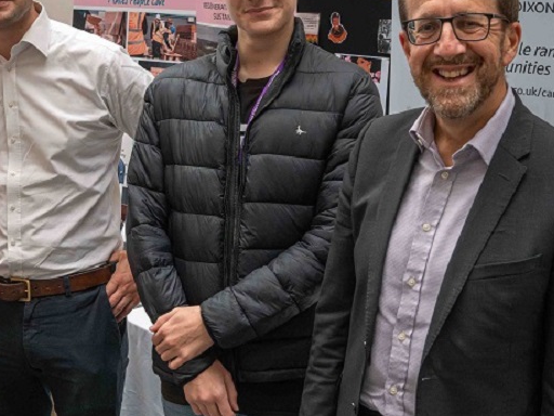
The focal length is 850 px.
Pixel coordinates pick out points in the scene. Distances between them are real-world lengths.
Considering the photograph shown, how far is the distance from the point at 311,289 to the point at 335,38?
2127 millimetres

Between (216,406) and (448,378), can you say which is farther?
(216,406)

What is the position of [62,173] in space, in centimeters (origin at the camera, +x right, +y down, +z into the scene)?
(-47, -7, 184)

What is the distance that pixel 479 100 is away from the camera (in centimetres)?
119

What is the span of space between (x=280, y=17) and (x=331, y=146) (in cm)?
24

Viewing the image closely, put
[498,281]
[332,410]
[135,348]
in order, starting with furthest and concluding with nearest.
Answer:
[135,348] → [332,410] → [498,281]

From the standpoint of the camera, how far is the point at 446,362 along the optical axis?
46.8 inches

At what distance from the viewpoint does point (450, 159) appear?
1.25 meters

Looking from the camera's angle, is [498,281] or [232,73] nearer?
[498,281]

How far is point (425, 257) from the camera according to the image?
1.23 meters

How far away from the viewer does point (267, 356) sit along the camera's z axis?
1.51 meters

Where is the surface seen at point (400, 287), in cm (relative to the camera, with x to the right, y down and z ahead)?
(18, 11, 126)

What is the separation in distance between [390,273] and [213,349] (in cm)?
40

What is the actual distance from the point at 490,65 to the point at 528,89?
1.26 m

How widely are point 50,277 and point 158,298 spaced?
412 mm

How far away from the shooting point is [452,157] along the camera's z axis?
123 cm

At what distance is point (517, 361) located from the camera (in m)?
1.18

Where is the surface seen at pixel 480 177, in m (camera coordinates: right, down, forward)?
(0.28, -0.04, 1.22)

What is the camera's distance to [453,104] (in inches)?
46.8

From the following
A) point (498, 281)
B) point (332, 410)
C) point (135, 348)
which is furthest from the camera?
point (135, 348)

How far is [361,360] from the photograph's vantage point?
1.31 meters

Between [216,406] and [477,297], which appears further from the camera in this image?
[216,406]

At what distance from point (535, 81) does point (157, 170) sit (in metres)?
1.23
